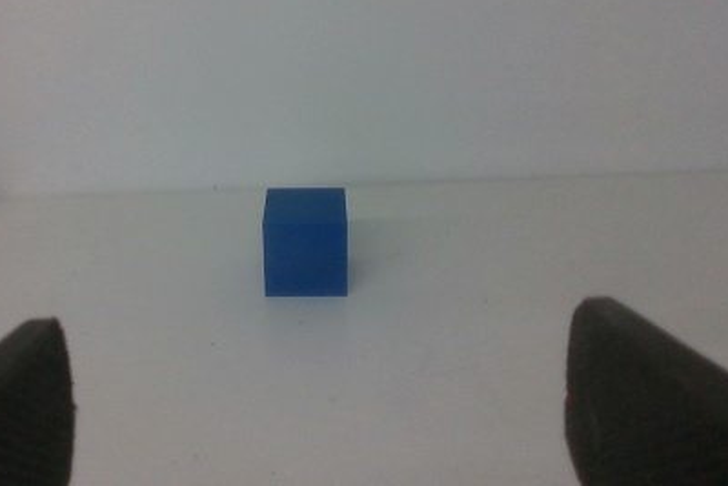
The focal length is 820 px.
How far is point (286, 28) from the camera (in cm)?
59.8
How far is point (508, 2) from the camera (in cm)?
59.4
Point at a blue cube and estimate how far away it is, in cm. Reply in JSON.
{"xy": [306, 241], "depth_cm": 48.7}
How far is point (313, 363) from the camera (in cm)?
44.7
